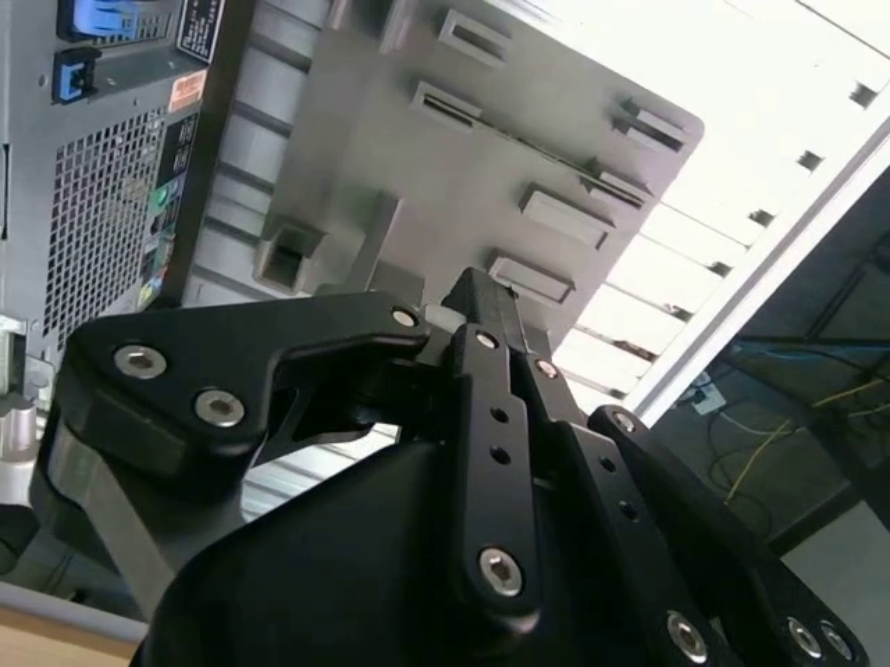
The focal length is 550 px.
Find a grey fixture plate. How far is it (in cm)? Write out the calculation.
Location: (363, 145)
Edges: (297, 118), (642, 220)
Size in the image = sqrt((642 - 297)^2 + (220 - 118)^2) = 360 px
Actual size ≈ 21.6 cm
Depth = focal length * actual size / size in the image = 550 * 21.6 / 360 = 33.0 cm
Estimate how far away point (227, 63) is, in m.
0.295
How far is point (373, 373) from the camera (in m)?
0.111
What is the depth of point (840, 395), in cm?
138.0
